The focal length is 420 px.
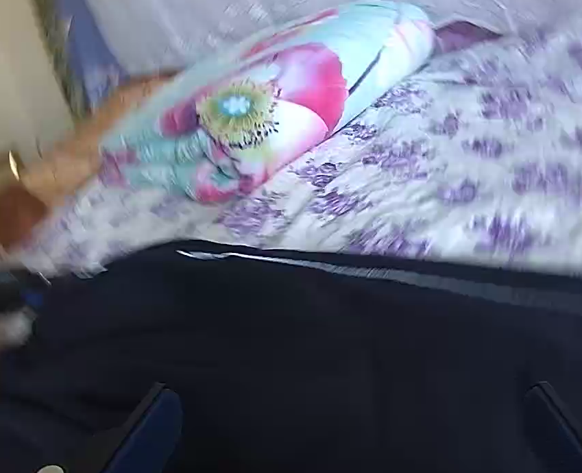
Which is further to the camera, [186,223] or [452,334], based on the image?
[186,223]

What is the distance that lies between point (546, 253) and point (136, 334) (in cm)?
29.9

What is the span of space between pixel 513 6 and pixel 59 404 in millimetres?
711

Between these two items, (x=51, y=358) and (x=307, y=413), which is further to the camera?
(x=51, y=358)

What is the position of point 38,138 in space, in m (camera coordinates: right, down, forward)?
(-1.088, -0.427, 1.534)

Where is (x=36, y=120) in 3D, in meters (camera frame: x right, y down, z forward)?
(-1.096, -0.501, 1.512)

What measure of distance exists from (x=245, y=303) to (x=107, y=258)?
0.255 meters

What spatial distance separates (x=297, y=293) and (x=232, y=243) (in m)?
0.126

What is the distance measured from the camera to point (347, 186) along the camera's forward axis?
404 mm

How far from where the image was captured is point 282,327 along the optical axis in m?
0.256

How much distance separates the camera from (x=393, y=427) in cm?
17.5

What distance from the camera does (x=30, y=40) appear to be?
139.5cm

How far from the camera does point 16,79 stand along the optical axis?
1.401 m

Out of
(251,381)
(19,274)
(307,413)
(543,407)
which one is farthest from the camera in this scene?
(19,274)

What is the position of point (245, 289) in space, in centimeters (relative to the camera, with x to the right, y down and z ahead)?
(-3.3, 3.7, 29.6)

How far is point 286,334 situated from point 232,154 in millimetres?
223

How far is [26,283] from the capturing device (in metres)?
0.369

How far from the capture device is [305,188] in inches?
16.61

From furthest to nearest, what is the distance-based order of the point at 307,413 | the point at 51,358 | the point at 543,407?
the point at 51,358 > the point at 307,413 > the point at 543,407

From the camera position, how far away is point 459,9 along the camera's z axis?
55.7 cm

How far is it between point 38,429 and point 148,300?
0.137m

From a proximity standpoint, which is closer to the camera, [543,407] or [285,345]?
[543,407]

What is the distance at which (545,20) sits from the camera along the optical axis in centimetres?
46.0
